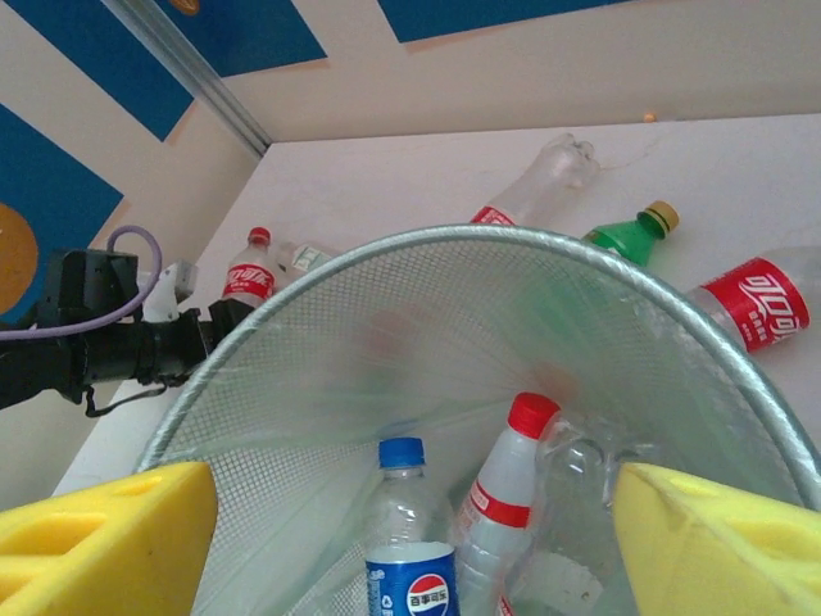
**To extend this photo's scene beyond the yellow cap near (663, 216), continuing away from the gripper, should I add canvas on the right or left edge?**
right

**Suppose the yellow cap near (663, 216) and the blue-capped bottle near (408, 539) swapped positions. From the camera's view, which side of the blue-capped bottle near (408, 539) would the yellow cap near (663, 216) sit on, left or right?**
left

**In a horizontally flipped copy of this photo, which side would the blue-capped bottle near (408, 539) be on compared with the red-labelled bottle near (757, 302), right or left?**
right

